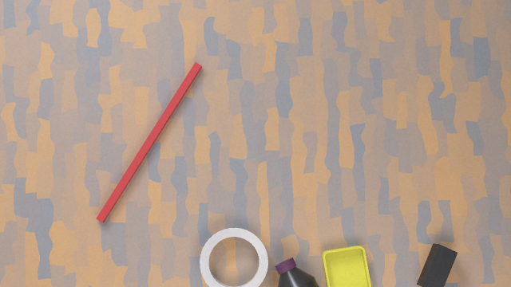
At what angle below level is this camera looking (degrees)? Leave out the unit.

83

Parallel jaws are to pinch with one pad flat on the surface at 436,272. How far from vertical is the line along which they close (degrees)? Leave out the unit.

0

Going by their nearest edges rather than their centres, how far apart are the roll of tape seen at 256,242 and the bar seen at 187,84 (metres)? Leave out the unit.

0.152

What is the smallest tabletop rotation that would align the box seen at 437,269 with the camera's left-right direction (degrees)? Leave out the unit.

66

